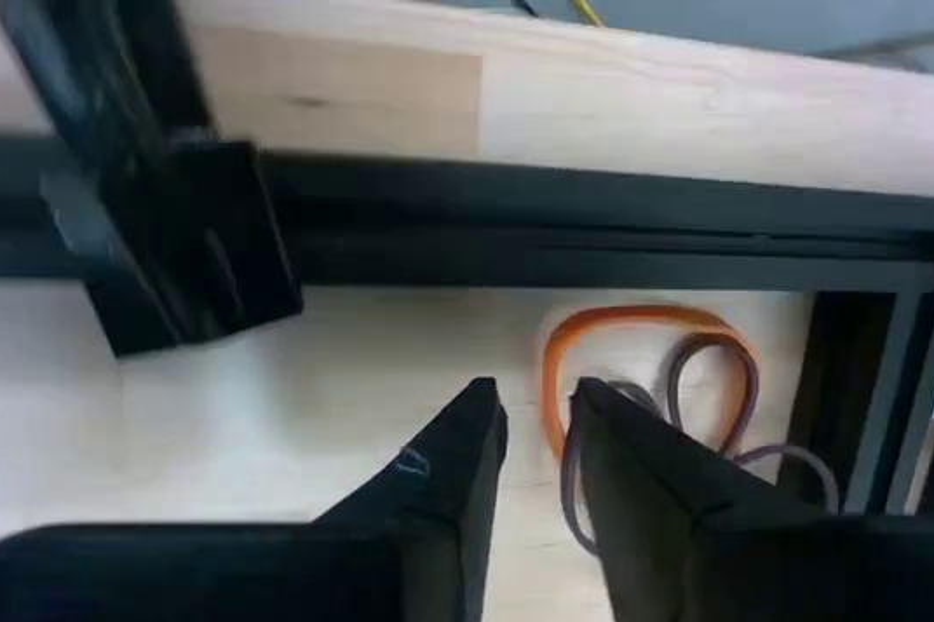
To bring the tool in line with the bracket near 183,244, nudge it left.
